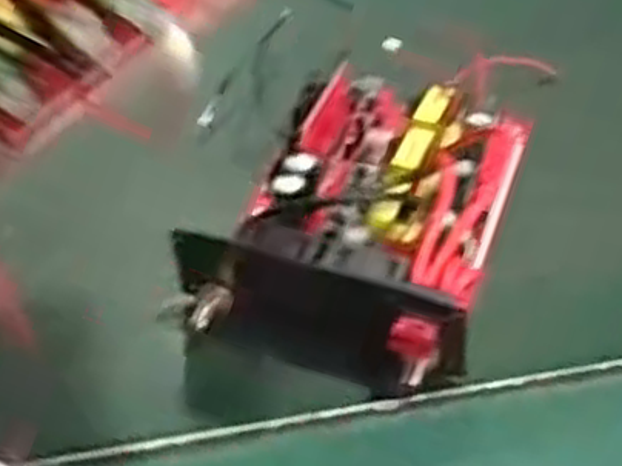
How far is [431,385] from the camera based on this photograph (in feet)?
1.575

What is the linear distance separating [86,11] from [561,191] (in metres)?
0.688

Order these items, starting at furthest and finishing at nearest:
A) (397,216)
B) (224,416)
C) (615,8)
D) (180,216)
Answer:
(615,8) > (180,216) > (397,216) > (224,416)

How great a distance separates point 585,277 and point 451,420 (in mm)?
482

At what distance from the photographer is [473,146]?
590 mm

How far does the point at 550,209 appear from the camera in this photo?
94.2 centimetres

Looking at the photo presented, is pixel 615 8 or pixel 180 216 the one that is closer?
pixel 180 216

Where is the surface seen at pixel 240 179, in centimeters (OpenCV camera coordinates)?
(-4.2, -3.2, 64.0)

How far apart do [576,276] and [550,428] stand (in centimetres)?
47.9

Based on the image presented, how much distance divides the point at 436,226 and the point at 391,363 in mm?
67

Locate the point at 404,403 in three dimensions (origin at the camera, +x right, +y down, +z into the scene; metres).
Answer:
(0.042, 0.077, 0.477)

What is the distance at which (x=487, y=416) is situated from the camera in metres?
0.468

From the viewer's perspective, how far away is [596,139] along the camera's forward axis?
0.933m

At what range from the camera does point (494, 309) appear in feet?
3.085

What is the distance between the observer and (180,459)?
0.450 metres

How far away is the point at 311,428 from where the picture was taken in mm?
466

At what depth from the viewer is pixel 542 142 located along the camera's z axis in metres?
0.955

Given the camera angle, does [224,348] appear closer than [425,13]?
Yes

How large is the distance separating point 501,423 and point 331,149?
20.5 cm

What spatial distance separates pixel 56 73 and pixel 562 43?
0.696 metres

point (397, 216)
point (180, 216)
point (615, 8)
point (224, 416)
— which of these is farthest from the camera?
point (615, 8)

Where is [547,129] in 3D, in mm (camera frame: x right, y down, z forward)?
(209, -90, 952)

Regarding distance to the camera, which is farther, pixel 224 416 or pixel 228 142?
pixel 228 142
